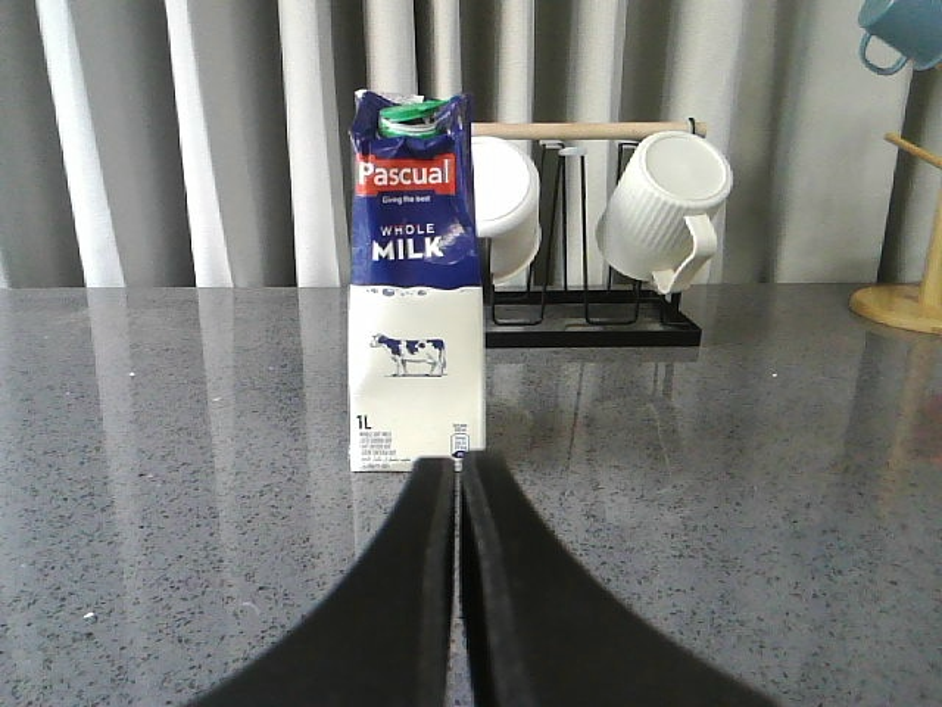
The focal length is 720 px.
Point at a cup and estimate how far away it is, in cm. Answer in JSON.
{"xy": [655, 234], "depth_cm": 55.0}
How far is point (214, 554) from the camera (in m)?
0.331
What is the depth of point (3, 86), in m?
0.721
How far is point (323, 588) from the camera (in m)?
0.308
